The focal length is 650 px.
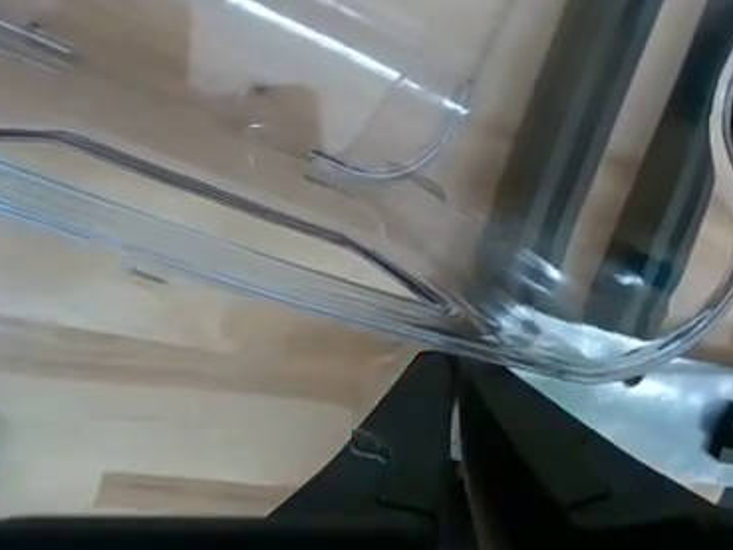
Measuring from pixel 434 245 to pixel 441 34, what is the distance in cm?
6.4

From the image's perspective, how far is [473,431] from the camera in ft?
0.30

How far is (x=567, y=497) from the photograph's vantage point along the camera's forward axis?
0.200 ft

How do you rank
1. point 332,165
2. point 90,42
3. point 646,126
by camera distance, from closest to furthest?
point 90,42 → point 332,165 → point 646,126

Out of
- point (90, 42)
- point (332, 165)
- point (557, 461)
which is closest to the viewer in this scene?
point (557, 461)

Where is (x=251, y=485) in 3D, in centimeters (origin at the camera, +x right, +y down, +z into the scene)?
(-3.7, 6.9, 21.4)

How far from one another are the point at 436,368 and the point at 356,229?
0.11 metres

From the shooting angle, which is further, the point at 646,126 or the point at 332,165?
the point at 646,126

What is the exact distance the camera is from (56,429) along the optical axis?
0.19 metres

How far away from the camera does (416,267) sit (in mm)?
209

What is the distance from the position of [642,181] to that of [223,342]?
14.9cm

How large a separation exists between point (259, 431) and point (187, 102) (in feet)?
0.34

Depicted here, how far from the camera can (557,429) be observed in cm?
7.5

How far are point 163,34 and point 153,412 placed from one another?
0.352 feet

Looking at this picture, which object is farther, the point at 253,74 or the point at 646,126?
the point at 646,126

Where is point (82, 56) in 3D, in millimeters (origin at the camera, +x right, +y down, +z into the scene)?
(-71, -55, 165)

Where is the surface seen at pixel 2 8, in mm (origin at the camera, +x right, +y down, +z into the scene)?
(-86, -63, 157)

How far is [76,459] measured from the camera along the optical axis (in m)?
0.19

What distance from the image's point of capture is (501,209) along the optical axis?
21.0 centimetres

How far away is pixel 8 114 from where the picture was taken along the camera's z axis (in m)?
0.16

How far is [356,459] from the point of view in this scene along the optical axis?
68mm

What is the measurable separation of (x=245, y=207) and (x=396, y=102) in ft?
0.18

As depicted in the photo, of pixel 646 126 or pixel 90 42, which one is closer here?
pixel 90 42
